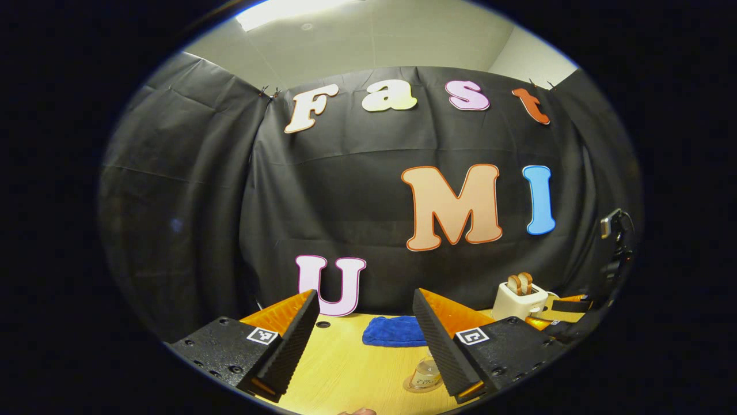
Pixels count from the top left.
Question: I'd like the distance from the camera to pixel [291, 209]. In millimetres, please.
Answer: 714 mm.

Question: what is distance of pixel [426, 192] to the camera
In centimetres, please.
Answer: 59.2 cm.

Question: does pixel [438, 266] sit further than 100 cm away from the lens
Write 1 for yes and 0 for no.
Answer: 0

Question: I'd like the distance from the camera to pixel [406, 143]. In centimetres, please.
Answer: 62.5 cm.

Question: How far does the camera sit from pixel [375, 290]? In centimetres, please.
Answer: 63.5 cm.

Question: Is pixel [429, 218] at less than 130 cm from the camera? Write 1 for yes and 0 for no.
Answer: 1

